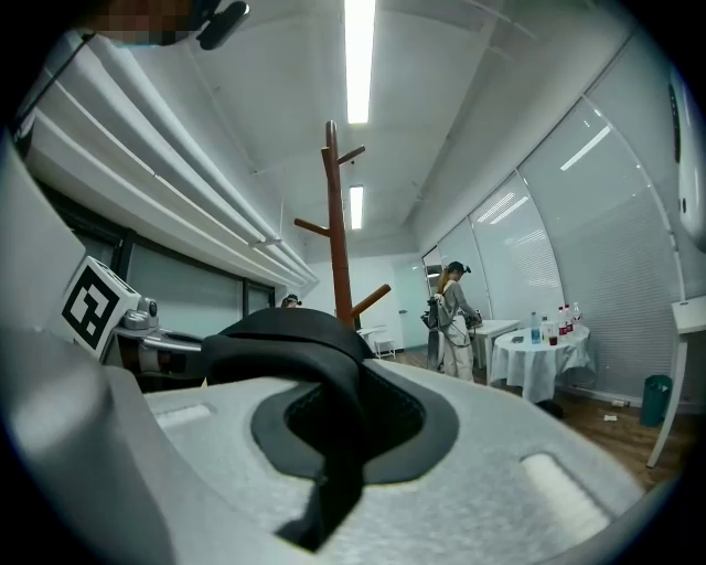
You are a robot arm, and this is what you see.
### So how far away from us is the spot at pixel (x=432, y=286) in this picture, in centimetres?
Approx. 402.2 cm

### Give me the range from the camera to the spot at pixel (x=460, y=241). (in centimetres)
Approx. 263.9 cm

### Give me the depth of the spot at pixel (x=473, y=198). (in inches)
Approx. 82.7 in

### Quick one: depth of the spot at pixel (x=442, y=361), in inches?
Approx. 70.2 in

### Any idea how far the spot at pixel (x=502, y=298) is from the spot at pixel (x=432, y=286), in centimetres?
Approx. 220.0 cm

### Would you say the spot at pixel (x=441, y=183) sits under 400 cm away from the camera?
Yes

